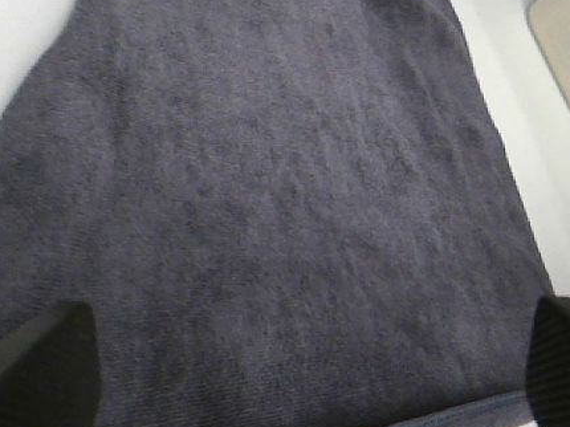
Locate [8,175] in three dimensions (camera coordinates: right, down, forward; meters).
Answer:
(-0.089, -0.012, 0.217)

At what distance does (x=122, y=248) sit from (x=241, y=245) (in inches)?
2.02

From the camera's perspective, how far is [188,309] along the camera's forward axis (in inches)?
9.37

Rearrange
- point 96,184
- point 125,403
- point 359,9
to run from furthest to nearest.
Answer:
point 359,9 > point 96,184 > point 125,403

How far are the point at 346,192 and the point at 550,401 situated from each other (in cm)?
20.9

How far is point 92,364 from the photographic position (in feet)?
0.394

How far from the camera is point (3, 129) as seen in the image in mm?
221

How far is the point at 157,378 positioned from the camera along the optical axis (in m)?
0.221

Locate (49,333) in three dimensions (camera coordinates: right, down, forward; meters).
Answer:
(-0.036, 0.018, 0.104)

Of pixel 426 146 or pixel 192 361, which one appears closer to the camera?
pixel 192 361

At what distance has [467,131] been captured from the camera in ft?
1.371

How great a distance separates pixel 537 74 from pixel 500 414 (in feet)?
1.073

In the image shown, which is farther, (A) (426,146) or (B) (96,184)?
(A) (426,146)

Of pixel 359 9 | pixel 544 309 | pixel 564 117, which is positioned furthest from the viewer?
pixel 564 117

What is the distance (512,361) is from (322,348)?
0.129 m

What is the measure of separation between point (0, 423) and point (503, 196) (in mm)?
361

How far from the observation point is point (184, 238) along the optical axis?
250mm

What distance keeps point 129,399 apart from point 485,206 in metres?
0.252

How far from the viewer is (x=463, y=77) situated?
445 millimetres

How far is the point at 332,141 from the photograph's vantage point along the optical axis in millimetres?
326

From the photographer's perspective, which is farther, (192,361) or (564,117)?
(564,117)

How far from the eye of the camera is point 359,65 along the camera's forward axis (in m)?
0.372

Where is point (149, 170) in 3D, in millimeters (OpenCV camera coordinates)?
(-52, -17, 252)
